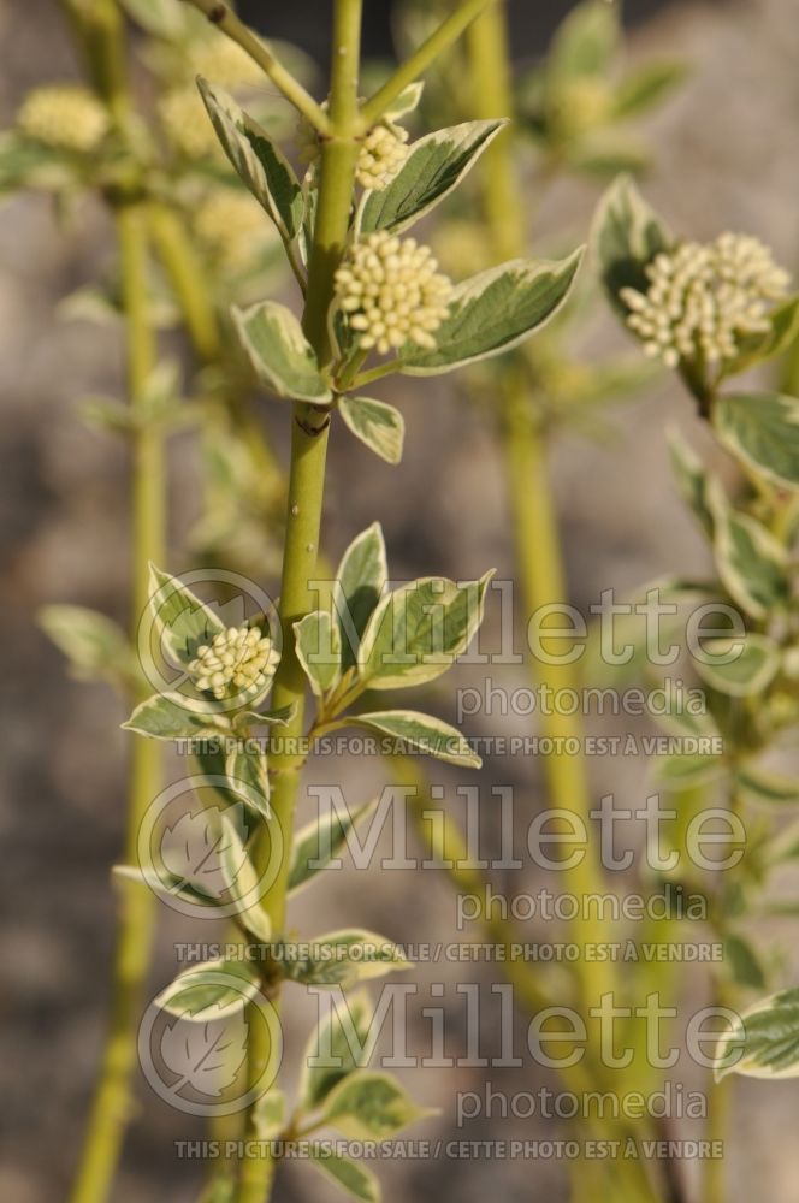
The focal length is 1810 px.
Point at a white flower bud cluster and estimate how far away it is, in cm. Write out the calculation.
Position in the image: (705, 298)
Opposite edges: (637, 333), (775, 264)
Apparent size = √((775 - 637)² + (333 - 264)²) = 154 px
True size ≈ 3.1 cm
Distance = focal length × true size / apparent size = 1810 × 3.1 / 154 = 36.4 cm
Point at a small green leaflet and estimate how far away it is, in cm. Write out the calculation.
Position in the image: (495, 313)
Opposite edges: (401, 371), (581, 255)
Apparent size = √((581 - 401)² + (371 - 255)²) = 214 px
True size ≈ 3.6 cm
Distance = focal length × true size / apparent size = 1810 × 3.6 / 214 = 30.4 cm
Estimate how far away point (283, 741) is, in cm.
31.9
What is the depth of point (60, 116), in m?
0.441
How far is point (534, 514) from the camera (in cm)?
54.0
